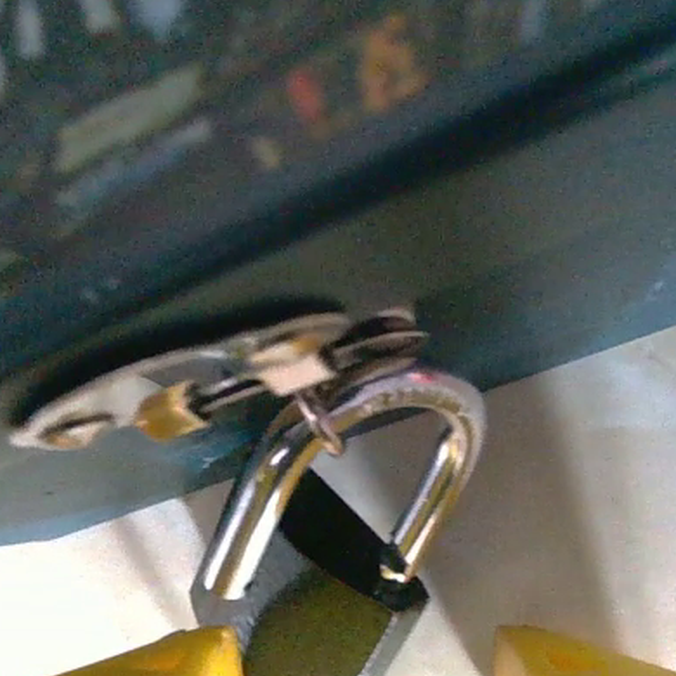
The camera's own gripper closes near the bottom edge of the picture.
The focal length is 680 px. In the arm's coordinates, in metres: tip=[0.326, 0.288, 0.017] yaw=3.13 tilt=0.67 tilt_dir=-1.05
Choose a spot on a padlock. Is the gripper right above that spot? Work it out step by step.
Padlock: at (321, 600)
Spot straight below the gripper: (367, 658)
Offset right in the picture ≈ -0.003 m
Offset up in the picture ≈ 0.008 m
Picture right, in the arm's axes = (cos(yaw), sin(yaw)) = (cos(3.13), sin(3.13)) = (-1.000, 0.012)
Picture up, in the arm's axes = (-sin(yaw), cos(yaw)) = (-0.012, -1.000)
Move = offset right × picture right + offset up × picture up = -0.003 × (-1.000, 0.012) + 0.008 × (-0.012, -1.000) = (0.003, -0.008) m
Goal = tip + move = (0.326, 0.288) + (0.003, -0.008) = (0.329, 0.280) m
Distance to move = √(0.003² + (-0.008)²) = 0.009 m
Lined up (within 0.02 m)? 0.009 < 0.02, so yes
